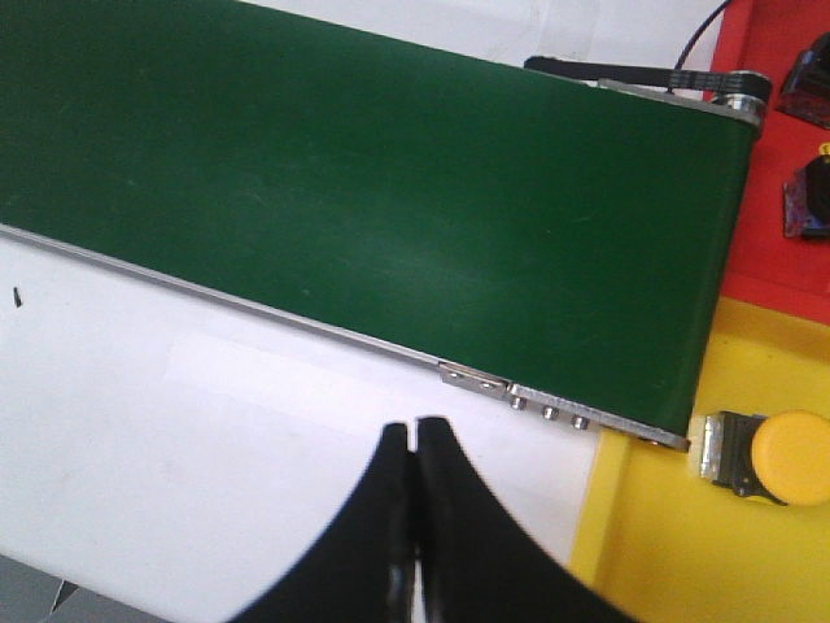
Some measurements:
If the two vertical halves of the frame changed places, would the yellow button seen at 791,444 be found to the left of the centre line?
yes
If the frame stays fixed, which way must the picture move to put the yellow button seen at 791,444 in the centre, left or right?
left
